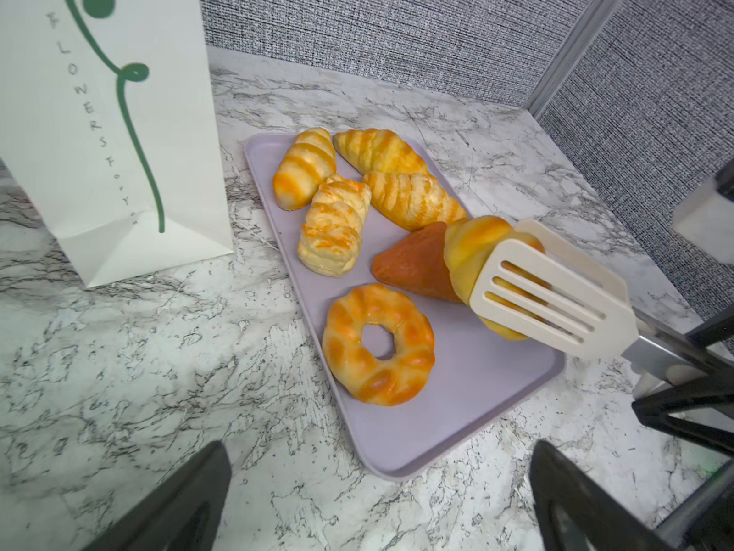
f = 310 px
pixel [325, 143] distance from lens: 37.3 cm.
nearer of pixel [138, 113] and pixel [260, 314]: Pixel [138, 113].
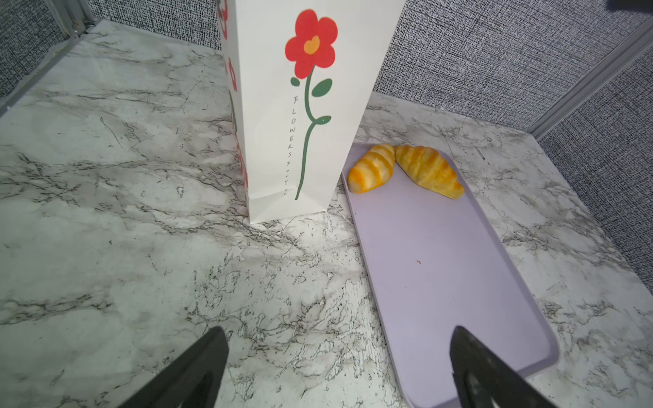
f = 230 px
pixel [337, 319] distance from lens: 27.0 cm.
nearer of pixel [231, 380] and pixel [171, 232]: Pixel [231, 380].
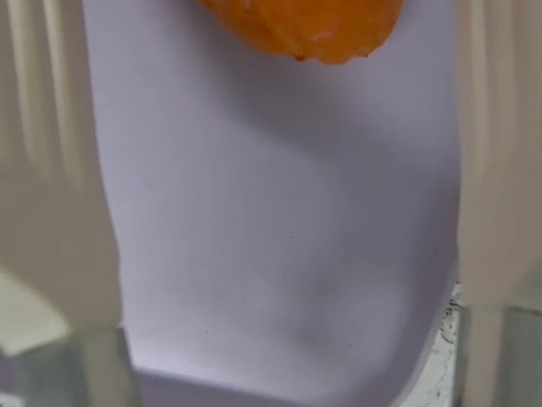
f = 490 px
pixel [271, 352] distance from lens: 15.0 cm.
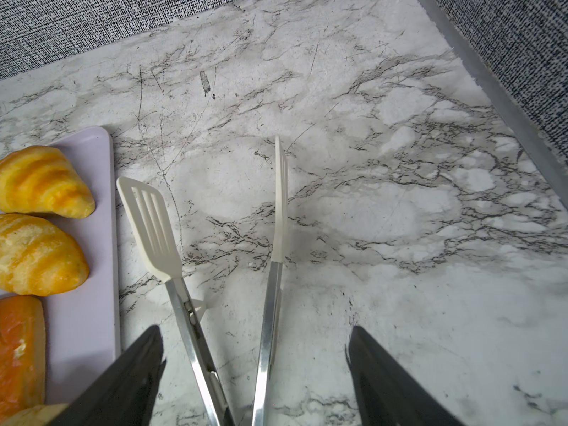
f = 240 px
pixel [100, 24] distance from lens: 36.1 cm.
